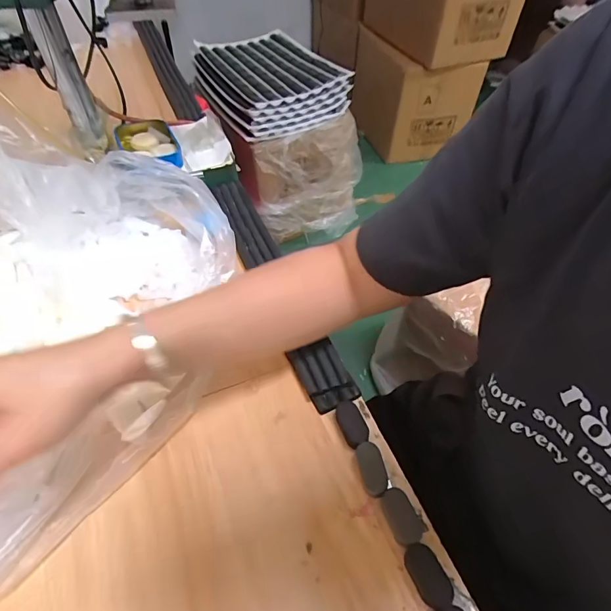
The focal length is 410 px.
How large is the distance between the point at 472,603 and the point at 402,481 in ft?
0.279

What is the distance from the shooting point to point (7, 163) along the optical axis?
0.410m

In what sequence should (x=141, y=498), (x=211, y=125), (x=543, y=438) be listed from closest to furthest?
(x=543, y=438), (x=141, y=498), (x=211, y=125)

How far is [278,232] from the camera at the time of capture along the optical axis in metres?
1.409

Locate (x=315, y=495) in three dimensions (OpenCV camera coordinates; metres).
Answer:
(0.008, 0.146, 0.312)

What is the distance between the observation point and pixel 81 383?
0.220 m

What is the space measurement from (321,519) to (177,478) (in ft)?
0.376

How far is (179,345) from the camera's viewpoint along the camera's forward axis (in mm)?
259

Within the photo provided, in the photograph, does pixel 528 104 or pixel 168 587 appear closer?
pixel 528 104

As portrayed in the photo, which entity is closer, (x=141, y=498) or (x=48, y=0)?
(x=141, y=498)

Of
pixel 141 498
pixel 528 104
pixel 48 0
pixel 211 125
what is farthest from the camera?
pixel 211 125

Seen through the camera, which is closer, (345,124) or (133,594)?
(133,594)

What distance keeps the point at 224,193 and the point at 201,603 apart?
0.437m

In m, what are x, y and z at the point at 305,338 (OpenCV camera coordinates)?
(0.000, 0.028, 0.343)

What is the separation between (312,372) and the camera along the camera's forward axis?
0.362 m

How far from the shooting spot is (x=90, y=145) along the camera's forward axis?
489mm

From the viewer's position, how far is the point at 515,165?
21.5 cm

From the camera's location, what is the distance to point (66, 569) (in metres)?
0.280

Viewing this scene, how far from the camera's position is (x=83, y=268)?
442 millimetres

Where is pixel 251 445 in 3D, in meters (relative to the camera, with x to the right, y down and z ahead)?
(-0.045, 0.116, 0.335)

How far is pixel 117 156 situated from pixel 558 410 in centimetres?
43.3

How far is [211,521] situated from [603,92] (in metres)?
0.341

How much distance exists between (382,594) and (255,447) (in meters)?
0.135
